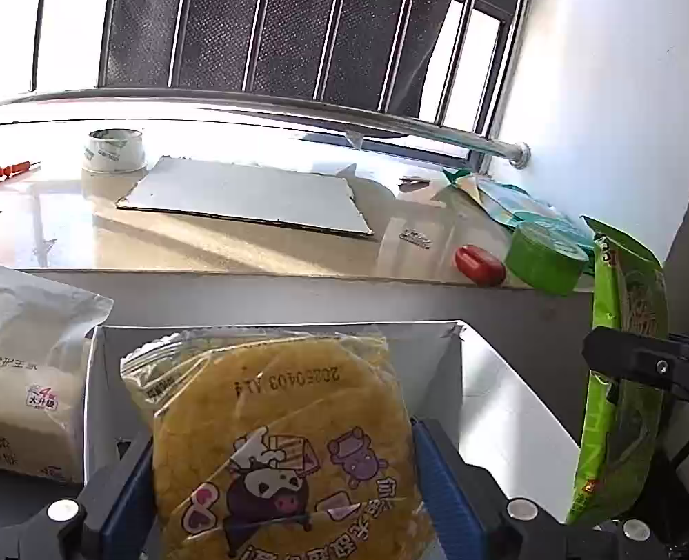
Q1. the depth at the white open-top cardboard box at pixel 507,402? Round it. Answer in a sentence.
A1. The depth is 12 inches.

Q2. how far away is the flat grey cardboard sheet at pixel 247,206 from the camera in this shot
Round it. Answer in a sentence.
A2. I'd estimate 18 inches.

Q3. Along the viewing direction, how far away is the cracker pack at pixel 281,490? Round it. Tell me briefly.
A3. 3 inches.

Q4. The soft plastic-wrapped tissue pack at pixel 12,389: more than 18 inches from the lens or not?
A4. no

Q5. Is the glossy stone windowsill at pixel 25,234 less than 19 inches out from the lens?
A5. yes

